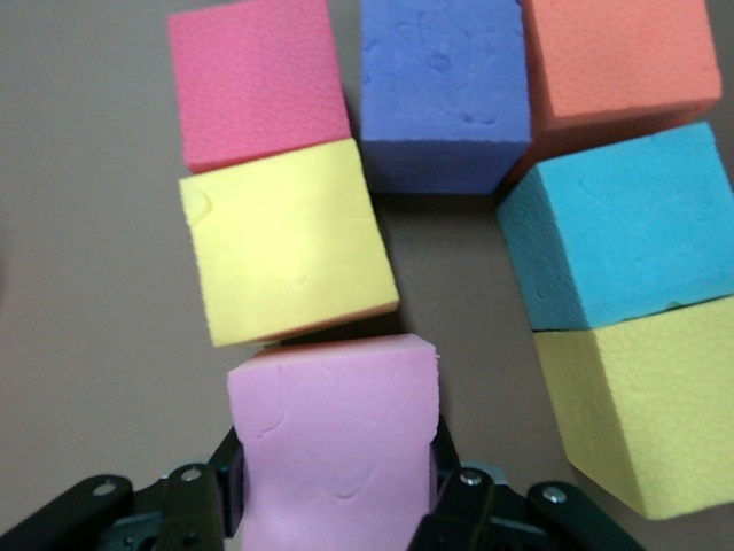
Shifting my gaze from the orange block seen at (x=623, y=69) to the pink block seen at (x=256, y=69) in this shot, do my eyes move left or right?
left
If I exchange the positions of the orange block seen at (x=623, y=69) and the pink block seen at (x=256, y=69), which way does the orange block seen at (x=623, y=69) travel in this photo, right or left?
left
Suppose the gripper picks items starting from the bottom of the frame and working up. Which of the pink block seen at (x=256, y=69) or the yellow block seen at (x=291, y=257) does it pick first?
the yellow block
